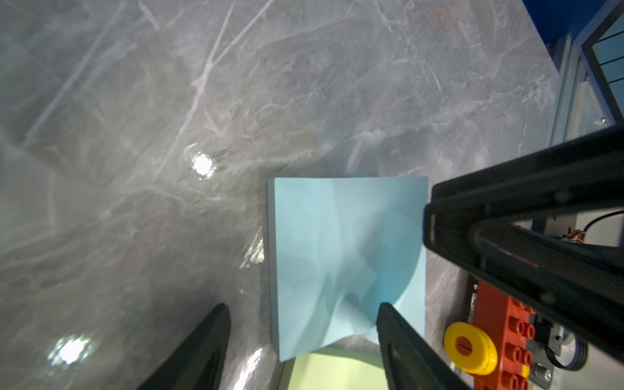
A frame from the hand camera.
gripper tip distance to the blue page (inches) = 1.3
